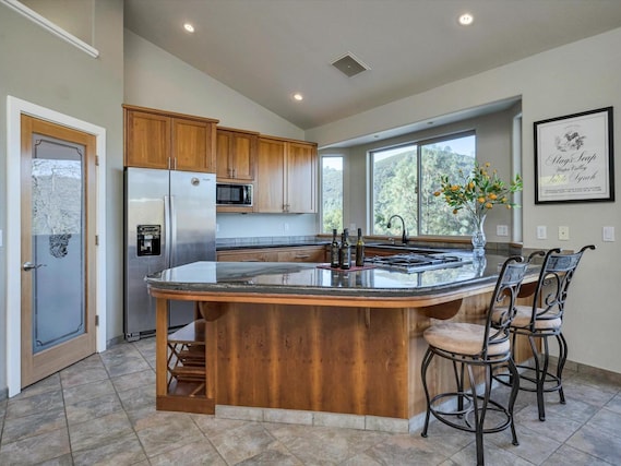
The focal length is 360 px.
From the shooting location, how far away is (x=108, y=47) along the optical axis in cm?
351

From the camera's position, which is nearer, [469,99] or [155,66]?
[469,99]

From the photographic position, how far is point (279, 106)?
5.28 meters

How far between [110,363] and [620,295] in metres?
4.08

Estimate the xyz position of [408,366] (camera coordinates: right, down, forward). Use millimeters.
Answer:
(544, 735, 1954)

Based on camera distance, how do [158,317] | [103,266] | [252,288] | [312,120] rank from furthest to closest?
1. [312,120]
2. [103,266]
3. [158,317]
4. [252,288]

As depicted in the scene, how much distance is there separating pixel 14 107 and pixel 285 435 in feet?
9.32

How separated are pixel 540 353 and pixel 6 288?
165 inches

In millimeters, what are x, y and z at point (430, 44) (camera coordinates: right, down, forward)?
(1100, -1723, 3232)

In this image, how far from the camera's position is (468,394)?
2106 millimetres

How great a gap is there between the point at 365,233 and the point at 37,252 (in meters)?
4.01

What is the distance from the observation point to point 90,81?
129 inches

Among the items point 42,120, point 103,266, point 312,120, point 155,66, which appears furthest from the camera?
point 312,120

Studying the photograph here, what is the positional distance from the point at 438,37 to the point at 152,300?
373 cm

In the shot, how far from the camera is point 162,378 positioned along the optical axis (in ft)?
7.41

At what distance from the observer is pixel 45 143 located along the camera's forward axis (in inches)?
113

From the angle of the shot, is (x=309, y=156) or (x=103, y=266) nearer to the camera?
(x=103, y=266)

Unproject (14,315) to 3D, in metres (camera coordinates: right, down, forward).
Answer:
(-2.08, 0.58, 2.59)

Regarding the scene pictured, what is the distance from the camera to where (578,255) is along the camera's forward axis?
215 cm

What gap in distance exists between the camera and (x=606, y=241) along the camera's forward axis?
2621 millimetres

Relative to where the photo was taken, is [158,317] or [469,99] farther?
[469,99]

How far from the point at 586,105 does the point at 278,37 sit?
2883mm

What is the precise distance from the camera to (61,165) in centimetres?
303
